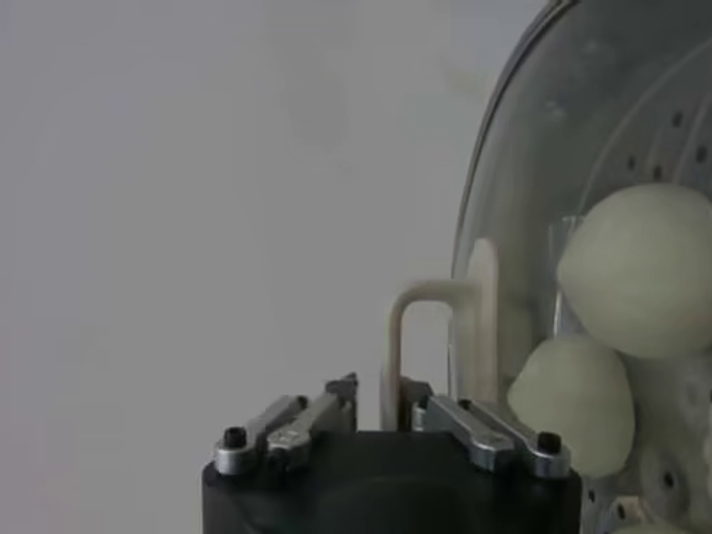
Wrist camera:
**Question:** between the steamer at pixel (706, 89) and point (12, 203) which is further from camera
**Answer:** Point (12, 203) is the farther one.

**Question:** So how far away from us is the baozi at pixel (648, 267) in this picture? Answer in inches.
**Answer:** The depth is 7.0 in.

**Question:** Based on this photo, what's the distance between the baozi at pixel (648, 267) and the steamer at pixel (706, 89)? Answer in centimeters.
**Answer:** Straight line: 8.0 cm.

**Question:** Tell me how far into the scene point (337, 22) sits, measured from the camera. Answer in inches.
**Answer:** 22.3 in from the camera.

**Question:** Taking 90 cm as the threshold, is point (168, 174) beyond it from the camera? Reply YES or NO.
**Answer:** NO

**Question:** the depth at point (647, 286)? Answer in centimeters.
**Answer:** Looks like 17.7 cm.

